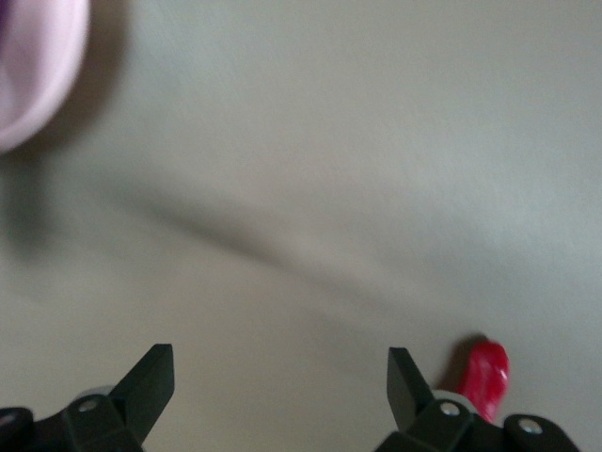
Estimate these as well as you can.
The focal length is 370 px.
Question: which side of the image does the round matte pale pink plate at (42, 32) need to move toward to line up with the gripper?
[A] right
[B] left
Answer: [A] right

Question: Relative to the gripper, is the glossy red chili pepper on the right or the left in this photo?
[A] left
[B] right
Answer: [B] right

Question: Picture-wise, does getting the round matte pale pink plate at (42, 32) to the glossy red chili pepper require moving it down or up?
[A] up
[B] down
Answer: [B] down

